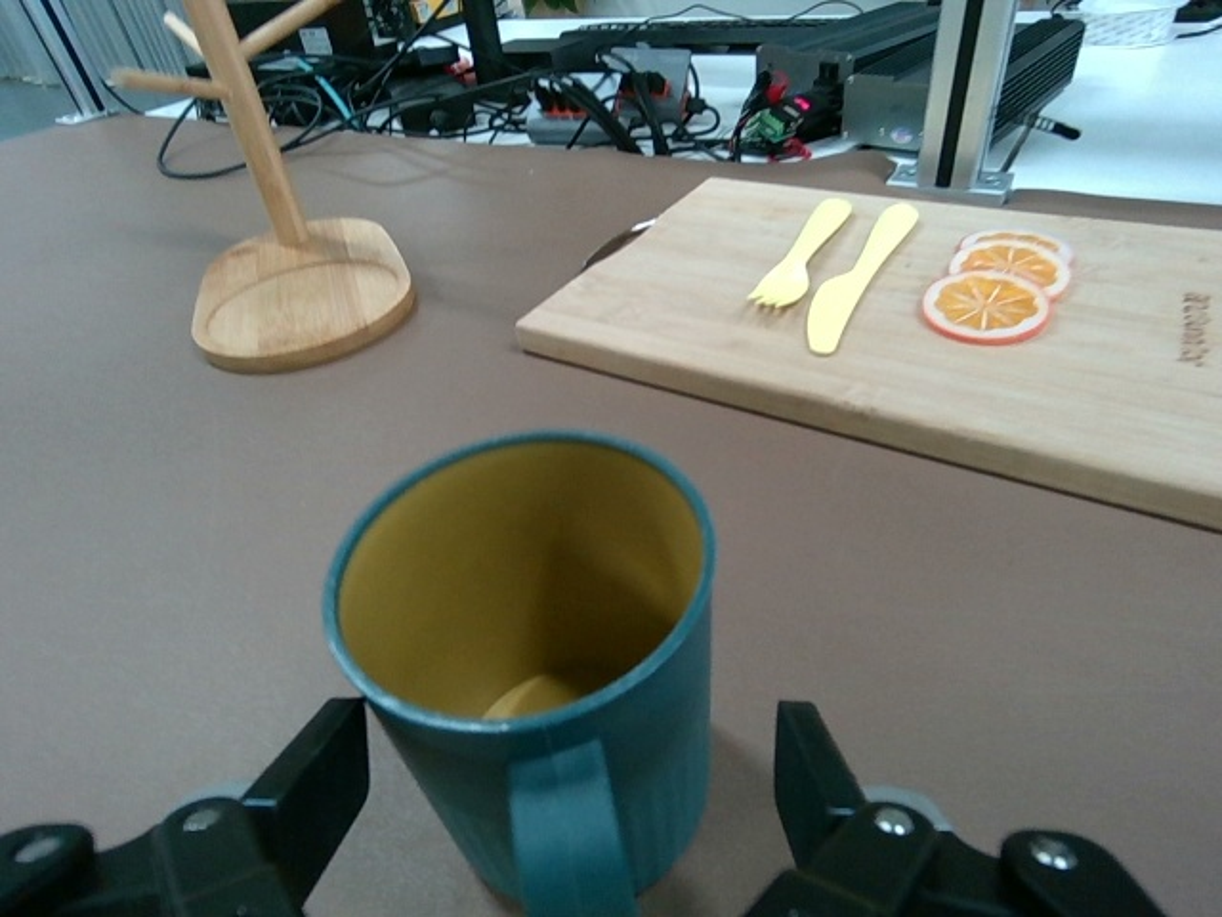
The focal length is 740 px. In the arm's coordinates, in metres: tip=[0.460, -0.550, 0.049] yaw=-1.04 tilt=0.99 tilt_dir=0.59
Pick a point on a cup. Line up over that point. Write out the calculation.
Cup: at (524, 631)
Spot straight below the gripper: (599, 855)
Offset right in the image ≈ -0.020 m
Offset up in the image ≈ 0.053 m
Image right, in the arm's axes = (cos(yaw), sin(yaw)) = (cos(-1.04), sin(-1.04)) = (0.506, -0.862)
Image up, in the arm's axes = (-sin(yaw), cos(yaw)) = (0.862, 0.506)
Move = offset right * image right + offset up * image up = -0.020 * (0.506, -0.862) + 0.053 * (0.862, 0.506) = (0.036, 0.044) m
Target = tip + move = (0.460, -0.550) + (0.036, 0.044) = (0.496, -0.506) m
Length of the move = sqrt(0.036^2 + 0.044^2) = 0.057 m
Lined up before moving (within 0.02 m)? 0.057 >= 0.02, so no
